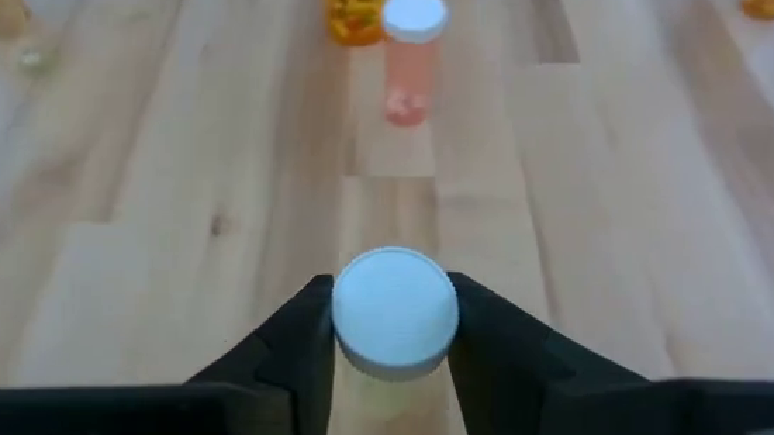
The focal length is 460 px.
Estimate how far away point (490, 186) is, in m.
0.22
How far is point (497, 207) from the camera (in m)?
0.21
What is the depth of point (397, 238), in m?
0.21
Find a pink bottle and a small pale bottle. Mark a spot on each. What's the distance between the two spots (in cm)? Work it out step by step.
Pink bottle: at (415, 14), depth: about 18.9 cm
Small pale bottle: at (9, 28), depth: about 25.1 cm
Gap across the image: about 21.7 cm
Depth gap = 25.1 - 18.9 = 6.2 cm
Straight-line distance = sqrt(gap across the image^2 + depth gap^2) = sqrt(21.7^2 + 6.2^2) = 22.6 cm
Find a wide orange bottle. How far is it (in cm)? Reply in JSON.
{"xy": [353, 23], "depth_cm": 26.1}
